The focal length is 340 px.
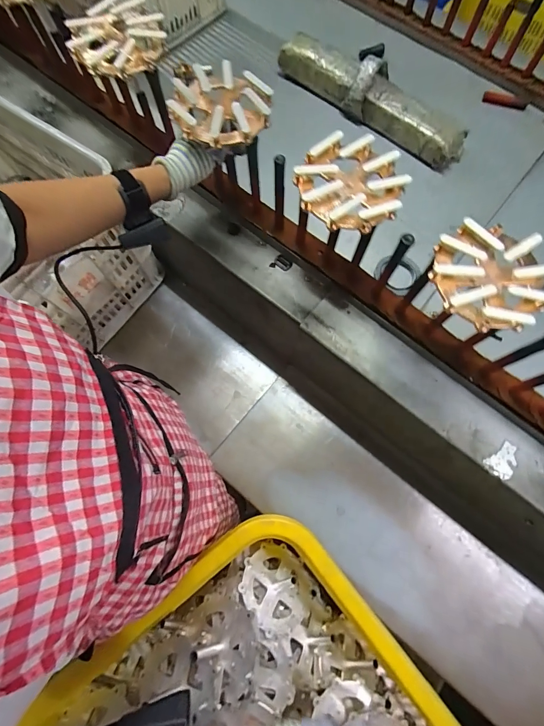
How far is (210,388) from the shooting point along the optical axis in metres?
0.711

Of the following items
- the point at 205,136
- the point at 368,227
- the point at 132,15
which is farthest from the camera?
the point at 132,15

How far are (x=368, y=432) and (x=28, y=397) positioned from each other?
1.915 feet

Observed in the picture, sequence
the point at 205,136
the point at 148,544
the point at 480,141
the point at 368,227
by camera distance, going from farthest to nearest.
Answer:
1. the point at 480,141
2. the point at 205,136
3. the point at 368,227
4. the point at 148,544

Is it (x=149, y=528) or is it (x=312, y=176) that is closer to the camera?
(x=149, y=528)

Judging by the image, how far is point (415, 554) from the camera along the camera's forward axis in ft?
1.953

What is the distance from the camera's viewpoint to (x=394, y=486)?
64.7cm

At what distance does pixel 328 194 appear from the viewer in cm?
43.2

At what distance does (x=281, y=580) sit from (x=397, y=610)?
0.694ft

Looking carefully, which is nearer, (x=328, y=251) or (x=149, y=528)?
(x=149, y=528)

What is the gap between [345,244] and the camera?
0.652m

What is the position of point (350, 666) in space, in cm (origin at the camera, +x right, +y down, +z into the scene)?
(13.5, 51.9, 56.5)

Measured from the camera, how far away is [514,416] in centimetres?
50.8

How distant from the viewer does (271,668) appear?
1.709 ft

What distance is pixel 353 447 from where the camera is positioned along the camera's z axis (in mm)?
679

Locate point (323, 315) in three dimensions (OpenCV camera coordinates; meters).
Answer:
(0.085, -0.078, 0.563)

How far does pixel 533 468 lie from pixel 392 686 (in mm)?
475

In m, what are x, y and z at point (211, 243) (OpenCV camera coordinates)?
(-0.109, -0.217, 0.626)

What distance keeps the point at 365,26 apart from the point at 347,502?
1.172m

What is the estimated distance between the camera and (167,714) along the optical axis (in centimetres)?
33.5

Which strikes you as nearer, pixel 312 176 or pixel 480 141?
pixel 312 176

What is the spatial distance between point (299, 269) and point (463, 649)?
2.321ft

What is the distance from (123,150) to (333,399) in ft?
2.219
